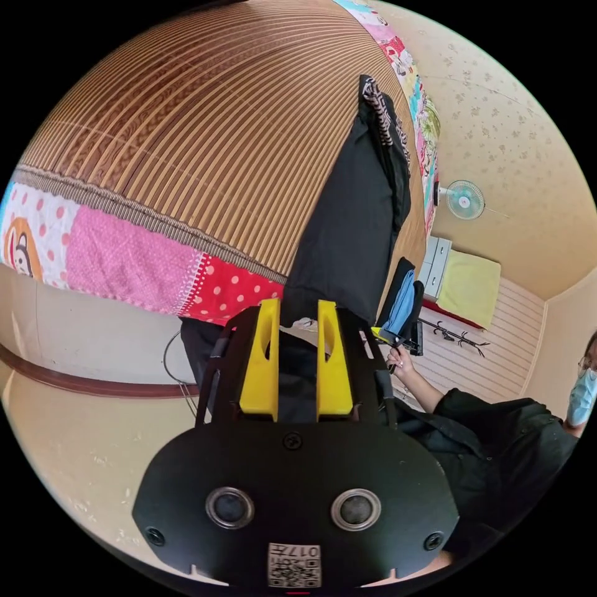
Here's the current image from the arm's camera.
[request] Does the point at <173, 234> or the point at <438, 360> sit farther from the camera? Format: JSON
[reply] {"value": "point at <438, 360>"}
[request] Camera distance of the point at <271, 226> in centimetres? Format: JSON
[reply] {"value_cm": 18.4}
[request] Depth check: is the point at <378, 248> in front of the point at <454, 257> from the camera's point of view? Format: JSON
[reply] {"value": true}
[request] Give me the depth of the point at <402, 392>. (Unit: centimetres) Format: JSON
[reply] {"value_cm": 171.2}
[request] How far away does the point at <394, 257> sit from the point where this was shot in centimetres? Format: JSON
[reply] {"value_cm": 61.0}
